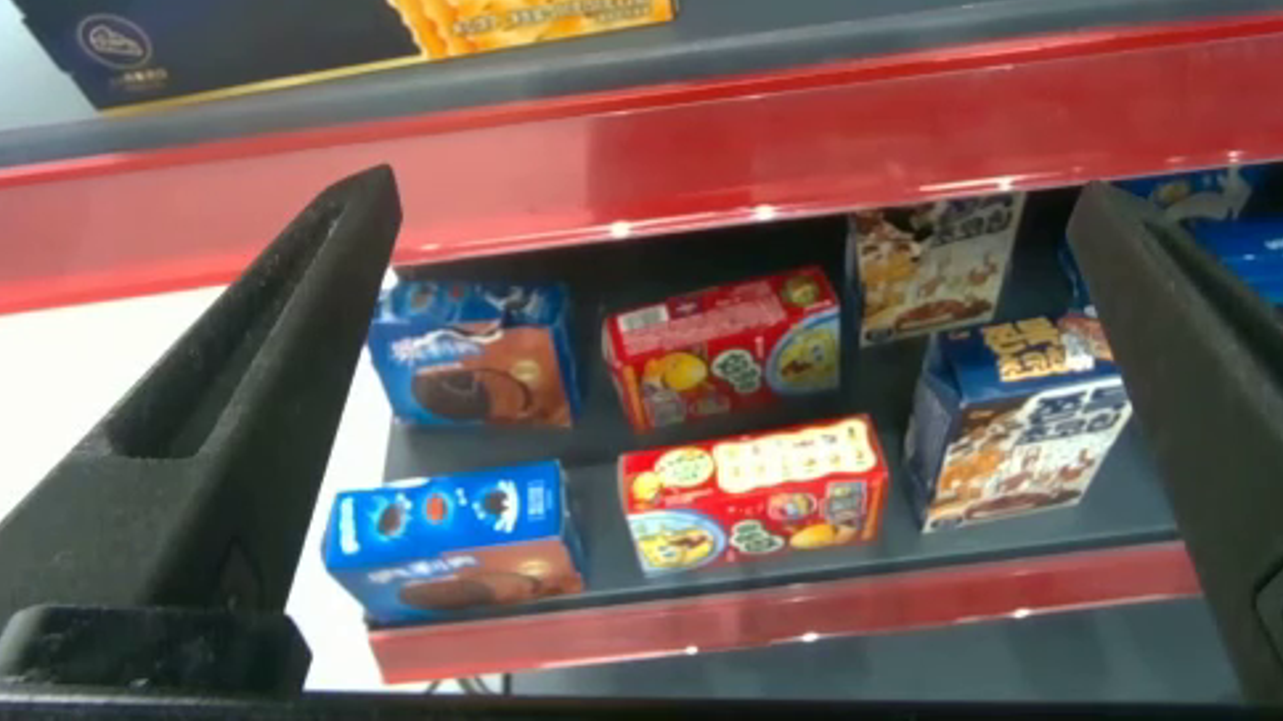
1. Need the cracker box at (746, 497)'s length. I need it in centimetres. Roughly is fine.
14cm.
